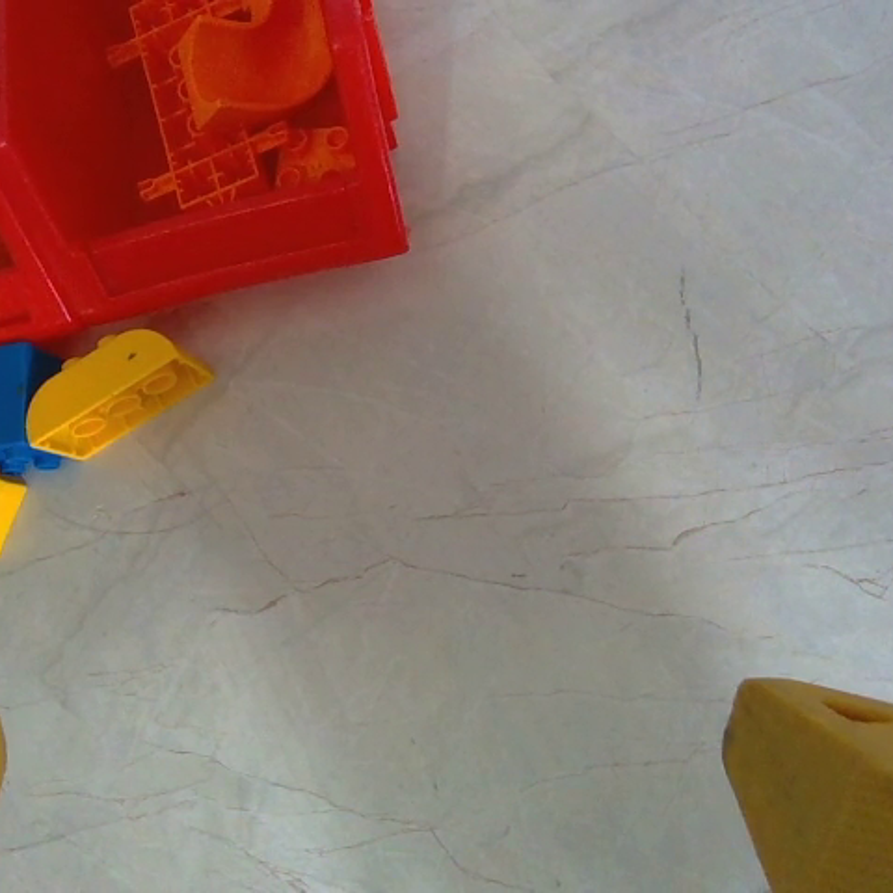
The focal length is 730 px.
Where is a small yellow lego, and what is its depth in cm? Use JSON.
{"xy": [125, 382], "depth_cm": 25.2}
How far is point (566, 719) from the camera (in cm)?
22.7
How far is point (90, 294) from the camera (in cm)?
25.3
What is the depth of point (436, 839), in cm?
23.0
